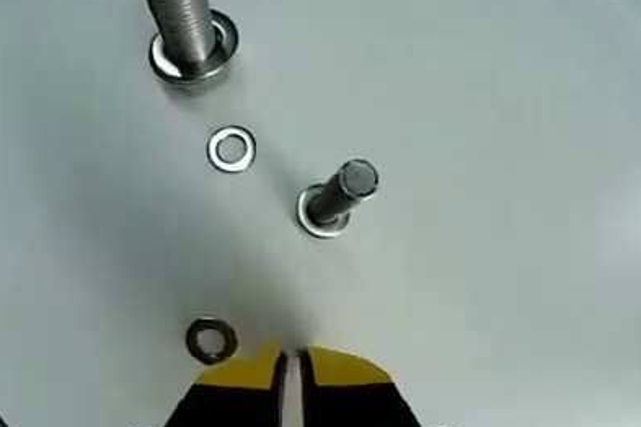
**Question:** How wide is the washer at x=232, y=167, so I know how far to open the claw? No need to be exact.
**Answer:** 2 cm

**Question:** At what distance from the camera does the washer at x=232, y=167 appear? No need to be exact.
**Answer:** 15 cm

